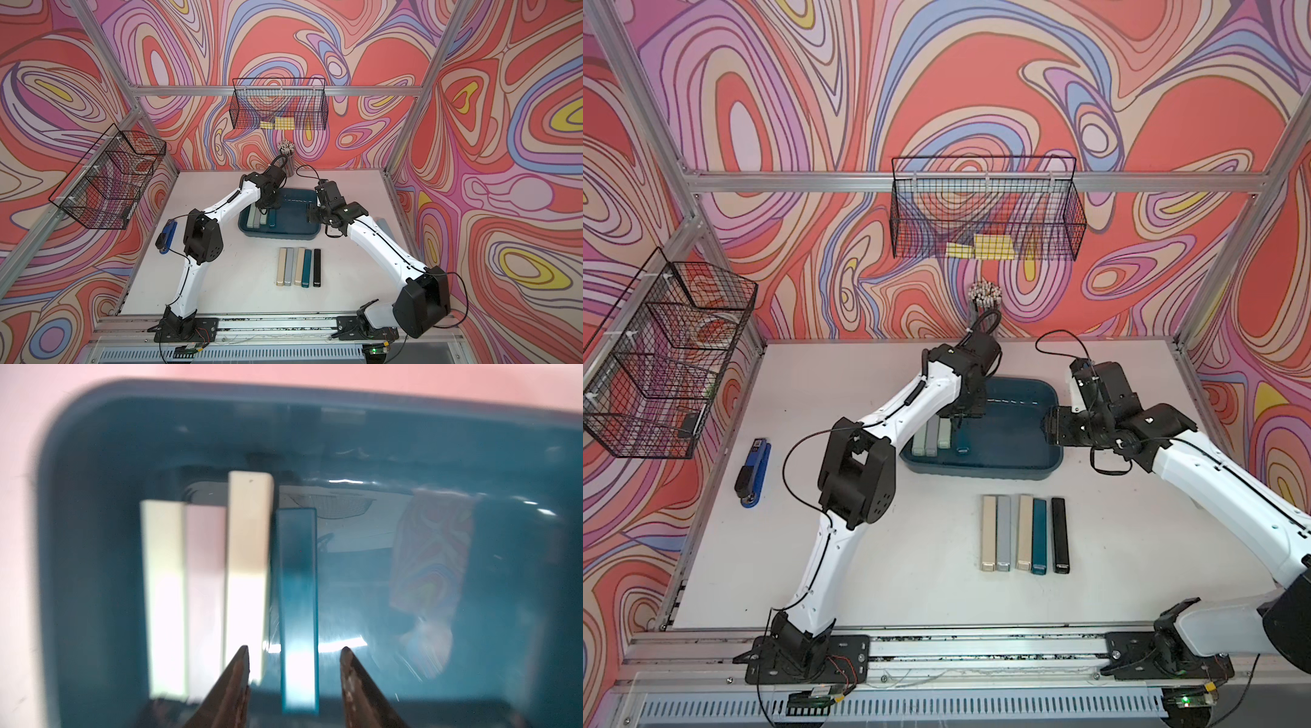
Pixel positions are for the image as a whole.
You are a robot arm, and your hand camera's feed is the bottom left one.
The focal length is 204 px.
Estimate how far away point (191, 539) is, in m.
0.135
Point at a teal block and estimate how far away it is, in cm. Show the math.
Position in the image: (298, 603)
Edge pixels: (278, 611), (317, 610)
Size in the image = √((317 − 278)² + (611 − 610)²) = 39 px
Physical size ≈ 2.7 cm
Depth = focal length × physical size / size in the image = 204 × 2.7 / 39 = 14.1 cm
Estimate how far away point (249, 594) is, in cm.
13.9
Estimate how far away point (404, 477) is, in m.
0.157
